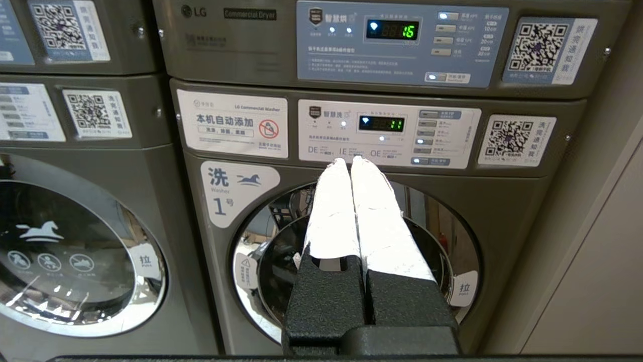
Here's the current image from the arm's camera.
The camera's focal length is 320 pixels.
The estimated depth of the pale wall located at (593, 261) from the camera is 656 millimeters.
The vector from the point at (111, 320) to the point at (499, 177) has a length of 968 millimeters.
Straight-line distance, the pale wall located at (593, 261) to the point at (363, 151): 527 millimeters.
